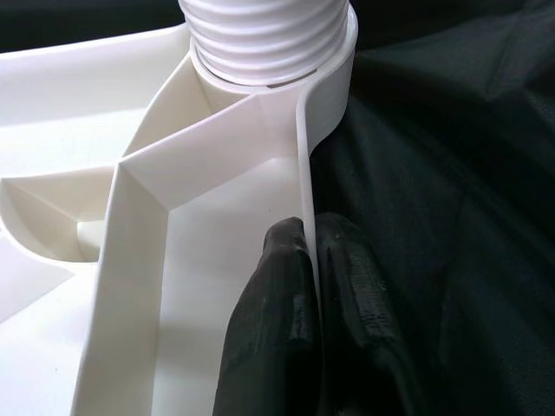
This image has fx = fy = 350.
How far would I have to move to get from the surface at <257, 183> to the surface at <98, 282> in a straight line?
[A] 7.1 centimetres [B] 12.2 centimetres [C] 20.9 centimetres [D] 35.8 centimetres
[A]
Of the surface at <257, 183> and the surface at <146, 316>, which is a longer way from the camera?
[A] the surface at <257, 183> [B] the surface at <146, 316>
[A]
Can you tell me whether the surface at <289, 21> or the surface at <159, 185> is closer to the camera?
[A] the surface at <289, 21> [B] the surface at <159, 185>
[A]
Let me know the depth of the surface at <284, 195>.
[A] 21.4 centimetres [B] 32.4 centimetres [C] 14.1 centimetres
[C]
The surface at <146, 316> is how far from the surface at <284, 195>?
[A] 12.6 centimetres [B] 6.7 centimetres
[B]
Depth of the surface at <98, 282> from the viewer?
[A] 10.0 centimetres [B] 4.9 centimetres [C] 42.1 centimetres [D] 20.5 centimetres
[A]
Please compute the straight-line distance between the surface at <159, 185> and the surface at <188, 289>.
[A] 8.8 centimetres [B] 1.0 centimetres [C] 4.2 centimetres [D] 2.0 centimetres
[C]
